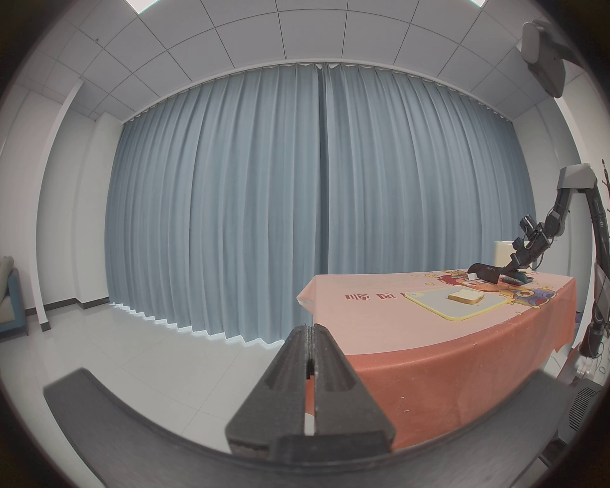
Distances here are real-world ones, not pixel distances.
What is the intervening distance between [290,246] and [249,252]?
355 millimetres

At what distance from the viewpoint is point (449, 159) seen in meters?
1.153

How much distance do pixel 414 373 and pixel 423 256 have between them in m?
1.312

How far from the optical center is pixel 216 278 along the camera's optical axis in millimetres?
1316

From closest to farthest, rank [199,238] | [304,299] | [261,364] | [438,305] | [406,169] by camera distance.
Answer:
[438,305] < [304,299] < [261,364] < [406,169] < [199,238]

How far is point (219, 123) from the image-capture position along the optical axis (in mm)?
1289

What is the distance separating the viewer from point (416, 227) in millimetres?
1186

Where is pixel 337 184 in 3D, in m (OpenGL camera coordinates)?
(0.242, 0.452, -1.198)

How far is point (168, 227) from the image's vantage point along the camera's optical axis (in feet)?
4.330

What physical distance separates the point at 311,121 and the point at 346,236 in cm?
102.4

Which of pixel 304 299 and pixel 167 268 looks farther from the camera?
pixel 167 268

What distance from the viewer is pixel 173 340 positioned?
113.8 centimetres

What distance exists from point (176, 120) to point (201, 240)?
1.487m

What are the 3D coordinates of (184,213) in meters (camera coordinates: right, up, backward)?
(-1.117, 0.276, -1.308)

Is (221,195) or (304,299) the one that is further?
(221,195)

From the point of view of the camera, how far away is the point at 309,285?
0.735m

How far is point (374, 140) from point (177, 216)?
1.896m

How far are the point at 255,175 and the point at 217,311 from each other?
1.250 meters

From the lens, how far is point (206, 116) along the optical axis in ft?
4.246

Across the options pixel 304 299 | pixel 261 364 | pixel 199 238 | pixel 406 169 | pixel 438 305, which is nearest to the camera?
pixel 438 305

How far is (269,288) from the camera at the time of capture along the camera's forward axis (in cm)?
127.0

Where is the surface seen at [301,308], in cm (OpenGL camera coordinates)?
(-3.5, -50.1, -124.0)
